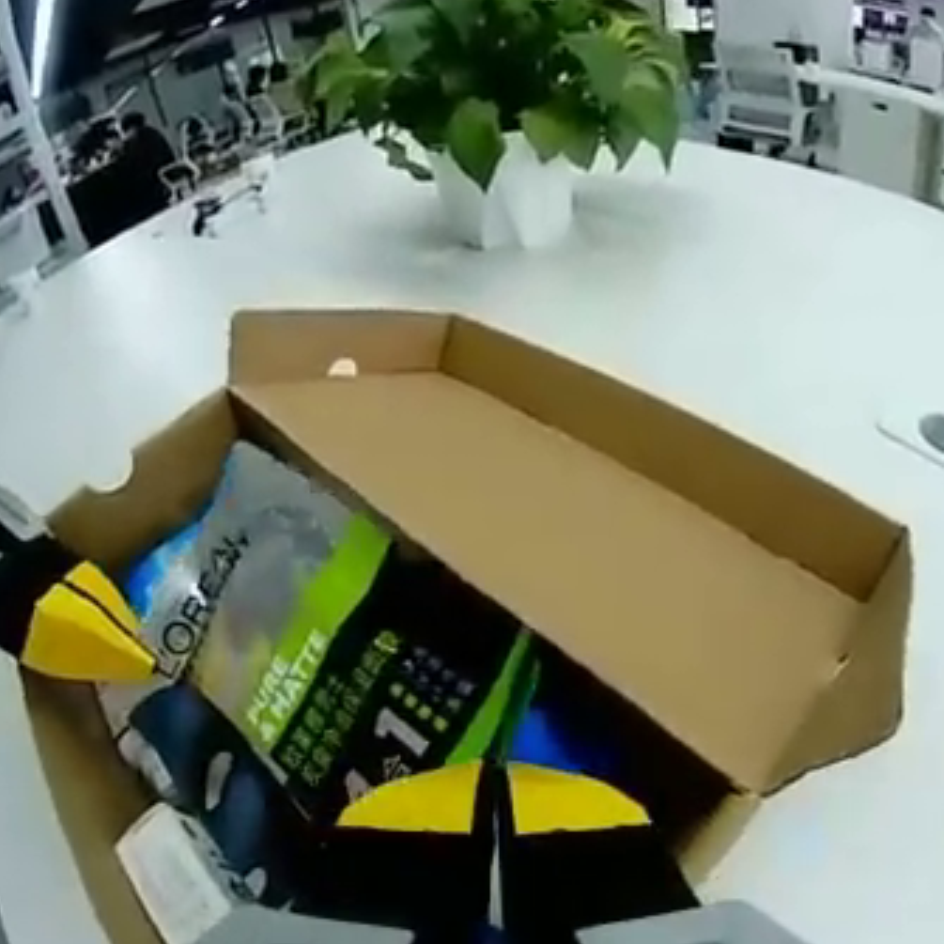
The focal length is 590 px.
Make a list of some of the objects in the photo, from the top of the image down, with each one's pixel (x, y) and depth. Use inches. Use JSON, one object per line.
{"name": "white office chair", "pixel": [762, 94], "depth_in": 89.0}
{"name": "white office chair", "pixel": [269, 125], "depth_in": 183.2}

